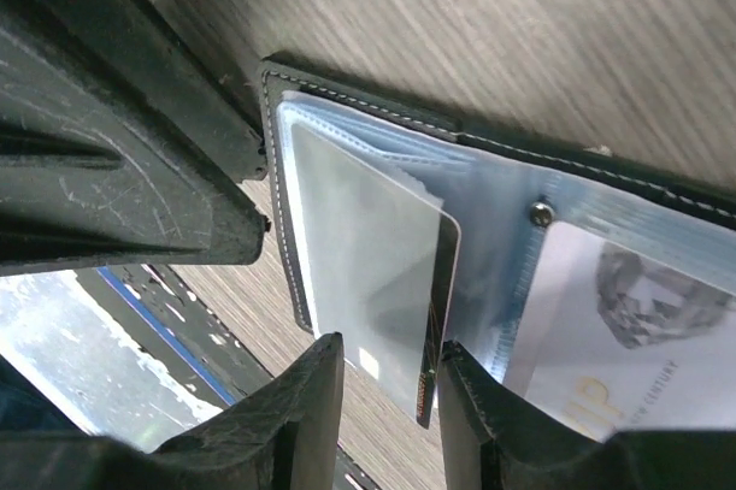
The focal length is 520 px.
Input: With the camera turning leftward, would whatever is at the centre of the current view leave the shot earlier or later than the card holder seen at column 512, row 188?
Output: Later.
Input: Hand placement for shoving the white VIP card seen at column 647, row 352 away from the gripper: right or left side of it, from the camera's view?
Output: Left.
